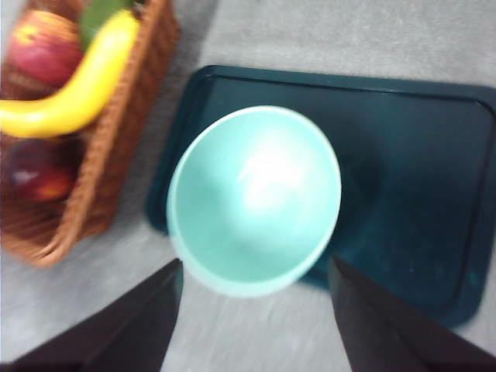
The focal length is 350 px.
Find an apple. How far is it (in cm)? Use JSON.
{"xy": [46, 49], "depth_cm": 33.4}
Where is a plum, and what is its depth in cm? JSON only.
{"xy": [35, 171], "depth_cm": 30.8}
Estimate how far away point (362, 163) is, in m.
0.259
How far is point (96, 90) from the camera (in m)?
0.327
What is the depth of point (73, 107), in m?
0.334
